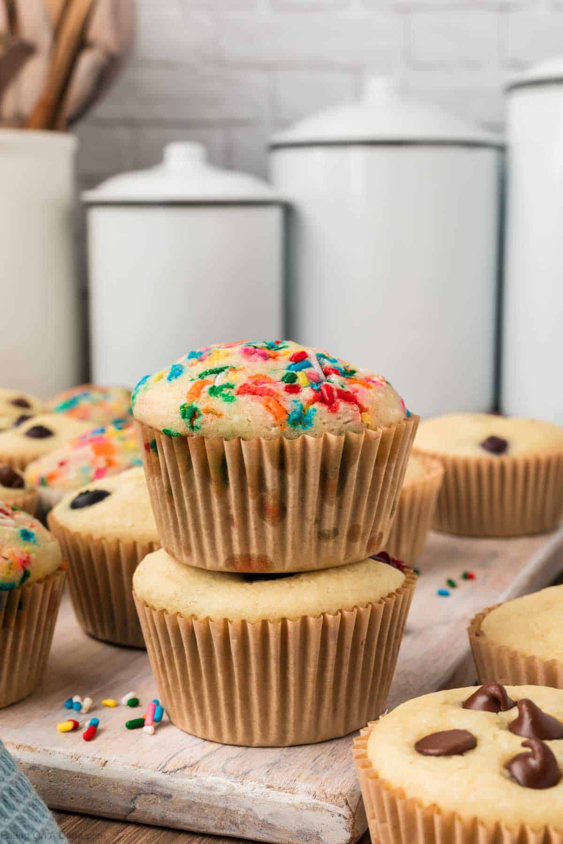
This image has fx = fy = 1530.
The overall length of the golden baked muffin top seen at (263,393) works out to 7.0 cm.
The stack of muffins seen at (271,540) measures 6.5 cm across.
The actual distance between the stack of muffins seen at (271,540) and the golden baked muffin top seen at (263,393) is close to 3.9 cm.
